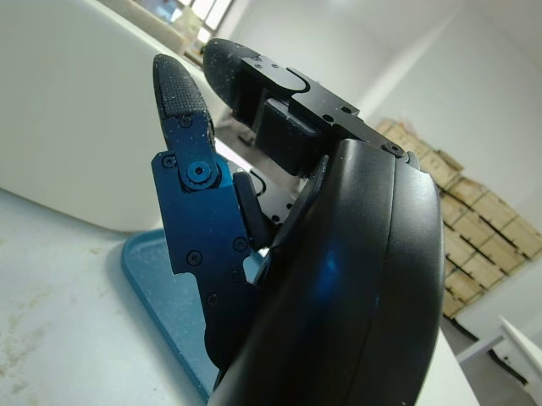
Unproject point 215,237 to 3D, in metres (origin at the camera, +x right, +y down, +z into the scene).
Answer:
(-0.013, 0.011, 0.072)

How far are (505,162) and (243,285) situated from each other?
12.063 feet

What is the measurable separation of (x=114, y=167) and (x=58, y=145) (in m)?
0.044

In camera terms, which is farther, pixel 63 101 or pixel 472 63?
pixel 472 63

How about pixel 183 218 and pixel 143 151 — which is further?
pixel 143 151

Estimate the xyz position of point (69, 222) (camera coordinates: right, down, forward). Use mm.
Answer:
(-179, 23, 235)

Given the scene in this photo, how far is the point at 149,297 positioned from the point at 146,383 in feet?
0.216

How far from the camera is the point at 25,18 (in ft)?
0.515

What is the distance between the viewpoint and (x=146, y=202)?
0.818 feet

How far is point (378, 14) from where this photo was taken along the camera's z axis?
288.4 cm

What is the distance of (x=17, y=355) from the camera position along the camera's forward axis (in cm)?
14.7

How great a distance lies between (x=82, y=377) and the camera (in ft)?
0.518

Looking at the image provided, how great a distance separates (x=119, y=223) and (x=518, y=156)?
3.702 meters

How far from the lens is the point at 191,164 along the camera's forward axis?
0.243ft

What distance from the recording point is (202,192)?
0.241ft

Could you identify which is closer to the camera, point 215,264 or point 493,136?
point 215,264

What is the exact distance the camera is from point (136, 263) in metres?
0.239

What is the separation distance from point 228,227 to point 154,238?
0.228 m

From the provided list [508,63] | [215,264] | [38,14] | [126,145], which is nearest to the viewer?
[215,264]

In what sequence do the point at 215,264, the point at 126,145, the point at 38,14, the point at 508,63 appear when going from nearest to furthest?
the point at 215,264
the point at 38,14
the point at 126,145
the point at 508,63

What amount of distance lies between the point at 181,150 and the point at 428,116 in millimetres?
3504

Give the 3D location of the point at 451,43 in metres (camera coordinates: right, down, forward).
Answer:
(2.017, -1.650, 2.653)

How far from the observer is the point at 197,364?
0.204 metres
